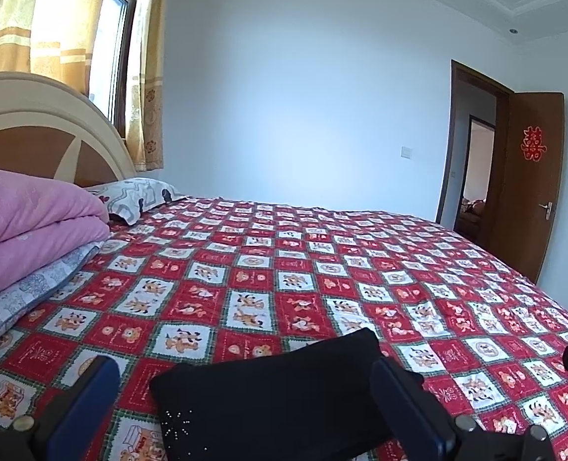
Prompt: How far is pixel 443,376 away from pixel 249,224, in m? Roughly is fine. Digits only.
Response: 0.85

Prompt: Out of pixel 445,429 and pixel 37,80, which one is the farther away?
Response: pixel 37,80

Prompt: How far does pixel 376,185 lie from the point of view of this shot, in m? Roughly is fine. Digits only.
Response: 2.56

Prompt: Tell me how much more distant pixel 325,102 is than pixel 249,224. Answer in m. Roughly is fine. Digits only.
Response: 1.24

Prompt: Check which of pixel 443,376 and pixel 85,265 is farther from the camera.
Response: pixel 85,265

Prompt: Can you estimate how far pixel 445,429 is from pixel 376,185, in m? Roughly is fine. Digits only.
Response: 2.65

